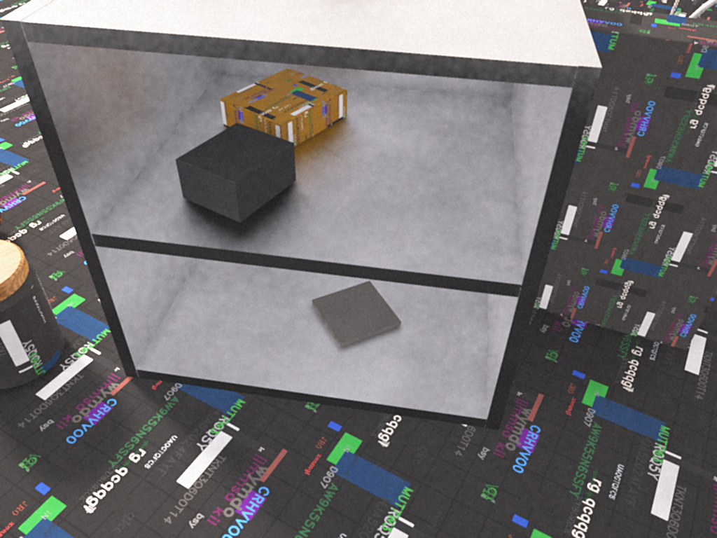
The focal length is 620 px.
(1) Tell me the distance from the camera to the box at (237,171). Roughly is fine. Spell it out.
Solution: forty-four centimetres
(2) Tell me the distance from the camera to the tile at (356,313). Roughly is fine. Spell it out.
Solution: fifty-eight centimetres
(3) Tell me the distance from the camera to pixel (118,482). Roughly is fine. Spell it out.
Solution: forty-seven centimetres
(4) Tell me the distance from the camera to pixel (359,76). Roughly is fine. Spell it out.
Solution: sixty-two centimetres
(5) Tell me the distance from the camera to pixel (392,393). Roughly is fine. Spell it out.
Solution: fifty-two centimetres
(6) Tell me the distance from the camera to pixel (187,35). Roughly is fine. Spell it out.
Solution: thirty-three centimetres
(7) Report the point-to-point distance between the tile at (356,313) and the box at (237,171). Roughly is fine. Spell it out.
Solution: twenty centimetres
